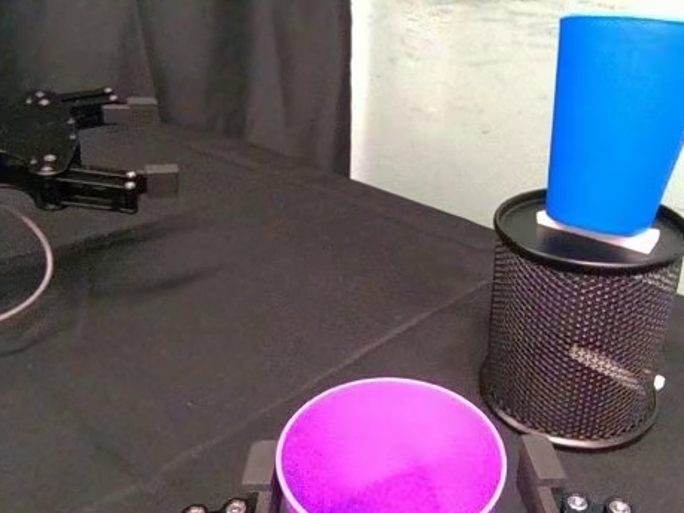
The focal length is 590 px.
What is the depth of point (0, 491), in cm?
25.2
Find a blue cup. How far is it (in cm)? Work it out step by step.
Position in the image: (634, 75)
Edges: (626, 234), (645, 18)
Size in the image = √((645 - 626)² + (234 - 18)²) = 217 px
Physical size ≈ 8.2 cm
Depth = focal length · physical size / size in the image = 590 · 8.2 / 217 = 22.3 cm
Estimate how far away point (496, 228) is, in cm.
26.5
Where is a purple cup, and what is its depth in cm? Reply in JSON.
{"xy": [392, 463], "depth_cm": 17.0}
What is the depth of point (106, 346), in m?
0.348
